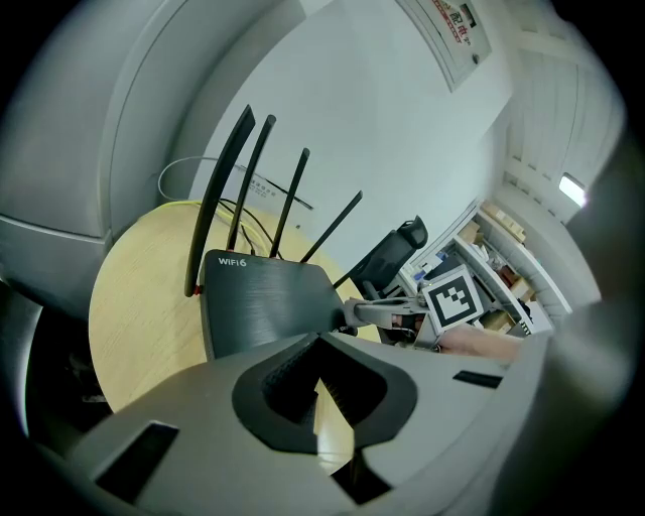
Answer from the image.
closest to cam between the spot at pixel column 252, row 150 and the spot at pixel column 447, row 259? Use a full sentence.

Of the spot at pixel column 252, row 150 and the spot at pixel column 447, row 259, the lower depth value goes to the spot at pixel column 252, row 150.

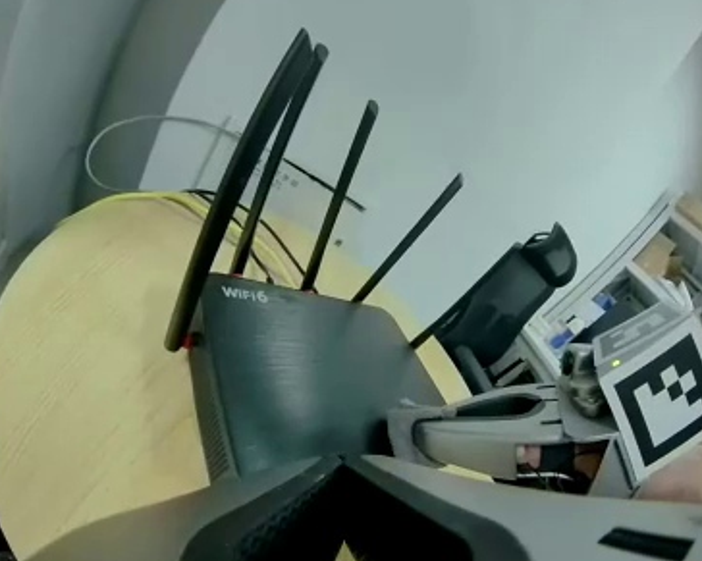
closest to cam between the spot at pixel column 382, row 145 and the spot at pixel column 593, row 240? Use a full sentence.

Of the spot at pixel column 382, row 145 and the spot at pixel column 593, row 240, the lower depth value goes to the spot at pixel column 382, row 145.

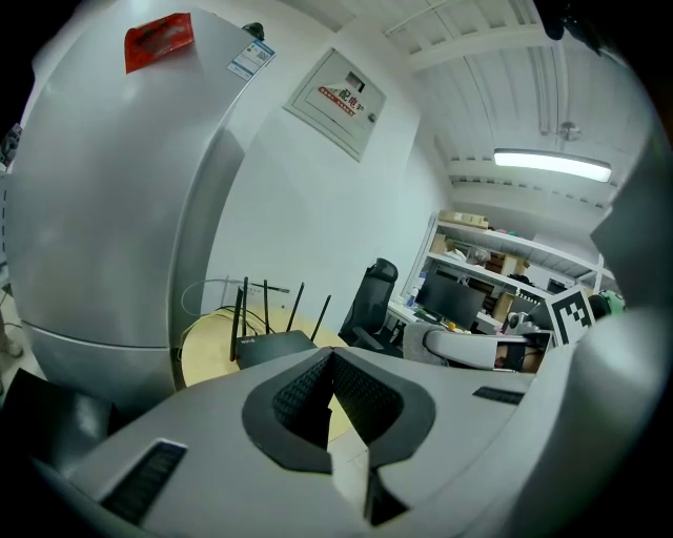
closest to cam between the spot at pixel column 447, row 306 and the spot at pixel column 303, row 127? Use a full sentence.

Of the spot at pixel column 447, row 306 and the spot at pixel column 303, row 127, the lower depth value goes to the spot at pixel column 303, row 127.

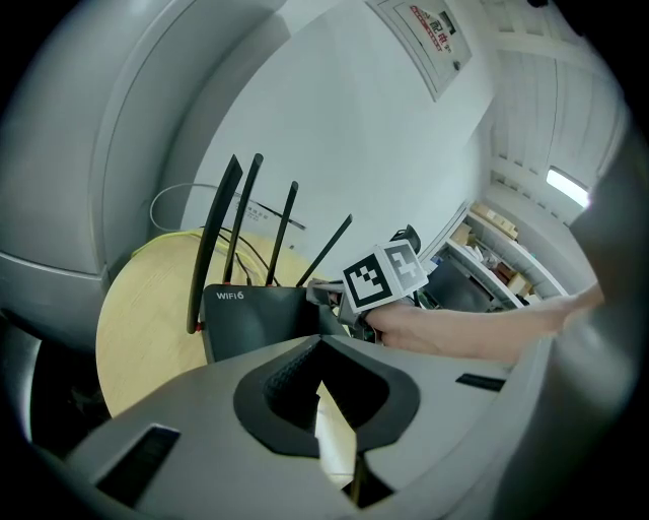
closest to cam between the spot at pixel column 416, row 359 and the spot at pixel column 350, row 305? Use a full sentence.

Of the spot at pixel column 416, row 359 and the spot at pixel column 350, row 305, the lower depth value goes to the spot at pixel column 416, row 359.

